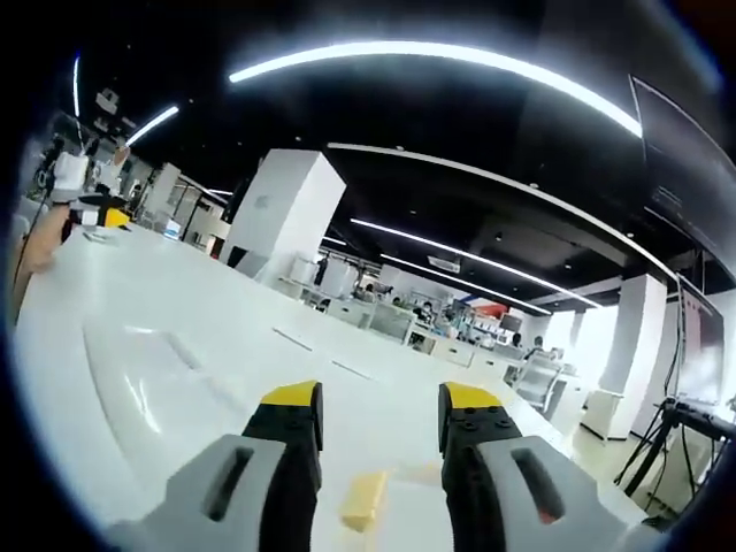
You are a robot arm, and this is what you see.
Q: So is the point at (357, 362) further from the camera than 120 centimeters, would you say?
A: nope
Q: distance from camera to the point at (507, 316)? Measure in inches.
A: The camera is 175.7 inches from the point at (507, 316).
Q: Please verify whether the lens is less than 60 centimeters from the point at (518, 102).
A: nope
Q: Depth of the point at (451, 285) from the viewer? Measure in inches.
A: 189.0 inches.
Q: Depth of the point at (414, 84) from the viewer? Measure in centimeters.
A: That's 177.8 centimeters.
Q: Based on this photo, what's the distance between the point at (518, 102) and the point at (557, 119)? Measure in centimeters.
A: Somewhere around 40.9 centimeters.
